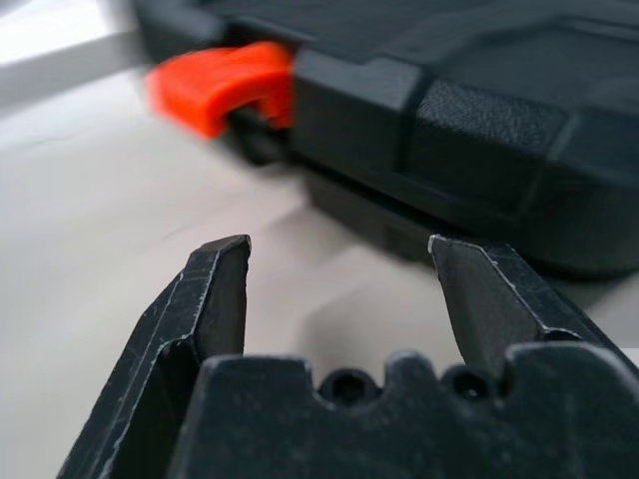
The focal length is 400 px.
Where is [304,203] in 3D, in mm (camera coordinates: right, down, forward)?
(-4, -13, 157)

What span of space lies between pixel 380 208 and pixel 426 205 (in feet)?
0.08

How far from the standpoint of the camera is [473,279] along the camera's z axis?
84mm

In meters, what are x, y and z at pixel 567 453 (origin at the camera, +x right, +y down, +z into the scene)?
(0.031, 0.027, 0.047)

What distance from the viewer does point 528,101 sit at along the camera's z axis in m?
0.08

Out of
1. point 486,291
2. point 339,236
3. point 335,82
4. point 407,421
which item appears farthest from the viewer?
point 339,236

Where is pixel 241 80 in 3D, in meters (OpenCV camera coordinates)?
(-0.020, -0.042, 0.107)

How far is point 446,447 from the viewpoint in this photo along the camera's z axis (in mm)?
48

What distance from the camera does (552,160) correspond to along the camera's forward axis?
2.92 inches

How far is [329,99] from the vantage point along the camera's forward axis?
4.11 inches

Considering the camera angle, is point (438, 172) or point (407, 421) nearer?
point (407, 421)

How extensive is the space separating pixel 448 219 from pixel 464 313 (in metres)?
0.02

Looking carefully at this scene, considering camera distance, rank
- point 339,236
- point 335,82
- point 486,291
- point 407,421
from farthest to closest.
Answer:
point 339,236
point 335,82
point 486,291
point 407,421

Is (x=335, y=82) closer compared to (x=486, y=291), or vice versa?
(x=486, y=291)

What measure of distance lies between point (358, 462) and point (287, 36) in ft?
0.37

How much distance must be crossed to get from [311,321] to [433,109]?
69 mm

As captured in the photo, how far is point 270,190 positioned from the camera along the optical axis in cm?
16.2

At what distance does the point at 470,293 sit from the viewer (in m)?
0.09

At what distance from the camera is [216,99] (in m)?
0.10

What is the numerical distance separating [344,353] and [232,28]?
113mm

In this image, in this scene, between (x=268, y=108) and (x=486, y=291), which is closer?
(x=486, y=291)

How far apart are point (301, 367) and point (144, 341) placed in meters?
0.03

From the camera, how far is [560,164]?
7.4 cm
